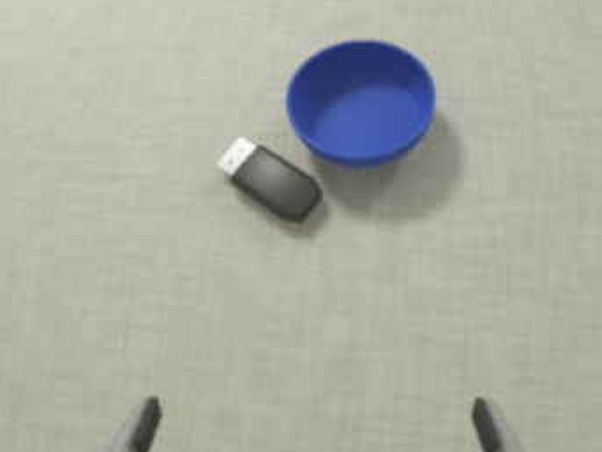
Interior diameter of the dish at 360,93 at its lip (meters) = 0.051
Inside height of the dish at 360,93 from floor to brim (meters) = 0.015
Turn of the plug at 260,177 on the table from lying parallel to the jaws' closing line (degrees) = 38
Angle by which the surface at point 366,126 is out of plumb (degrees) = 90
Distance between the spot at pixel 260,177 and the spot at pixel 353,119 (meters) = 0.043
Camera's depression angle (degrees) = 66
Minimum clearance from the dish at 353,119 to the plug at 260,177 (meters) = 0.007
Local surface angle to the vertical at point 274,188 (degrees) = 90
